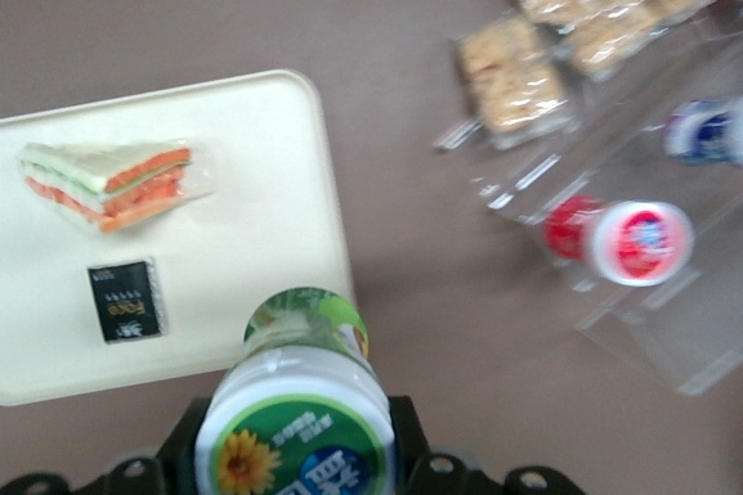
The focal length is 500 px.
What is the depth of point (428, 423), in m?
0.515
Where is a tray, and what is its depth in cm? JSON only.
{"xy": [12, 262], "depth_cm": 47.4}
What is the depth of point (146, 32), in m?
0.448
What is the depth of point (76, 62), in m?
0.450
